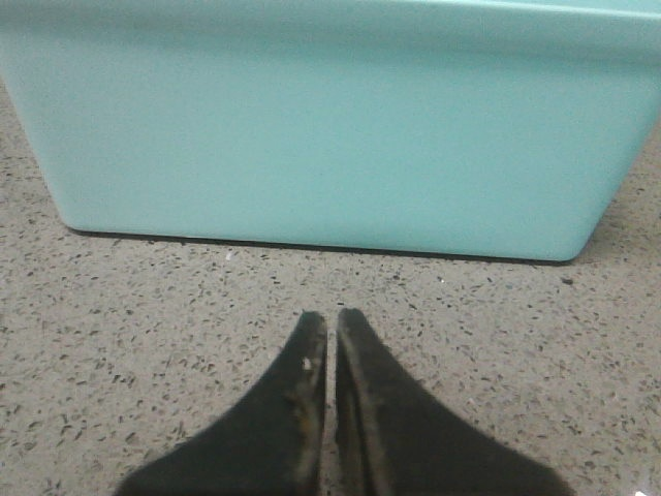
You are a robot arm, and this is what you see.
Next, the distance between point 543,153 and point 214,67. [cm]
~11.6 cm
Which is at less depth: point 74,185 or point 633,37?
I'd say point 633,37.
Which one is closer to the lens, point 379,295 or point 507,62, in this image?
The closer one is point 507,62.
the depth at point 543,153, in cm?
That's 18.1 cm.
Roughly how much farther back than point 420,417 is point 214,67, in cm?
I'd say 9.3 cm.
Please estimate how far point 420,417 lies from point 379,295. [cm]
roughly 12.9 cm
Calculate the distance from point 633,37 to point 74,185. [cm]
roughly 19.5 cm
